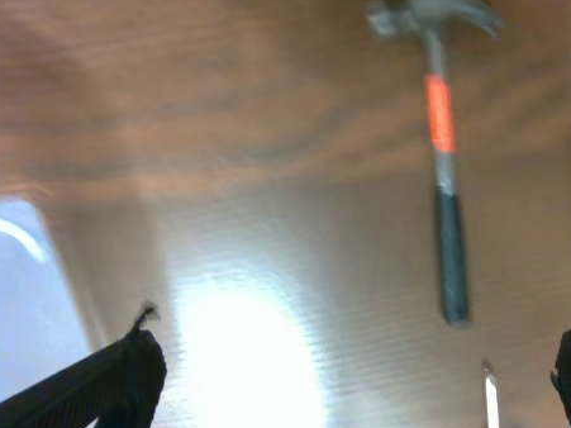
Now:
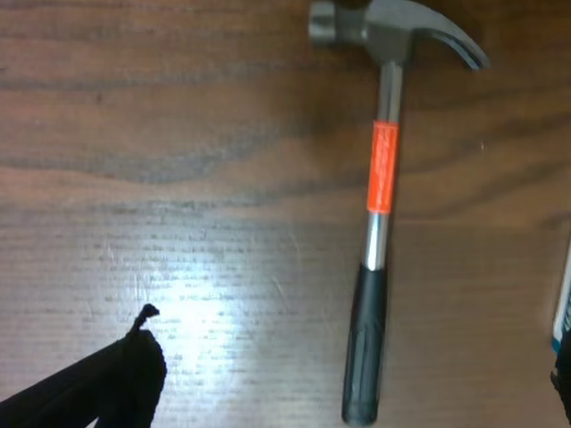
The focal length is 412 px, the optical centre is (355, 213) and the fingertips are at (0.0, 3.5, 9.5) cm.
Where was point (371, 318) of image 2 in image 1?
[453, 232]
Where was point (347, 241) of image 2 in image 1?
[422, 182]
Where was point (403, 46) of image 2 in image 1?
[442, 28]
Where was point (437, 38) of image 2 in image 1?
[464, 19]
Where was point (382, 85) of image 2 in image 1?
[431, 59]
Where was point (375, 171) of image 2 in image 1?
[438, 121]
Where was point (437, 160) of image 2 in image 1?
[477, 106]
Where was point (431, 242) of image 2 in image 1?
[486, 169]
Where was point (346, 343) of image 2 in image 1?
[434, 259]
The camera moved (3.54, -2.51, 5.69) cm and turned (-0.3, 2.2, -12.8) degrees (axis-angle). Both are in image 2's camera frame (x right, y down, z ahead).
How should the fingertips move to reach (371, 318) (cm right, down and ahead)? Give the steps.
In image 1: (453, 232)
Lens distortion: small
Corrected for the turn = (453, 232) rotated by (0.3, -2.2, 12.8) degrees = (430, 249)
Parallax in y = 249 - 318 = -69 px
Pixels from centre = 249 - 213 = 36 px
Depth = (focal length · move down - pixels from centre · move ahead) / parallax = (412 · (-2.51) - 36 · 5.69) / (-69) = (-1034.12 - 204.84) / (-69) = -1238.96 / (-69) = 18.0 cm
Right of the camera = (x - centre x) · depth / focal length = (371 - 355) · 18.0 / 412 = 0.7 cm
Down from the camera = (y - centre y) · depth / focal length = (318 - 213) · 18.0 / 412 = 4.6 cm
Offset = (right, down, depth) - fingertips = (0.7, 4.6, 18.0) - (0.0, 3.5, 9.5) = (0.7, 1.1, 8.5) cm
If I closed now, would that point be between the fingertips? no
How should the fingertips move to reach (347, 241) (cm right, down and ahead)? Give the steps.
In image 1: (422, 182)
Lens distortion: small
Corrected for the turn = (422, 182) rotated by (0.3, -2.2, 12.8) degrees = (411, 194)
Parallax in x = 411 - 347 = 64 px
Pixels from centre = 411 - 355 = 56 px
Depth = (focal length · move right - pixels from centre · move ahead) / parallax = (412 · 3.54 - 56 · 5.69) / 64 = (1458.48 - 318.64) / 64 = 1139.84 / 64 = 17.8 cm
Right of the camera = (x - centre x) · depth / focal length = (347 - 355) · 17.8 / 412 = -0.3 cm
Down from the camera = (y - centre y) · depth / focal length = (241 - 213) · 17.8 / 412 = 1.2 cm
Offset = (right, down, depth) - fingertips = (-0.3, 1.2, 17.8) - (0.0, 3.5, 9.5) = (-0.3, -2.3, 8.3) cm
If I closed now, would that point be between the fingertips? no
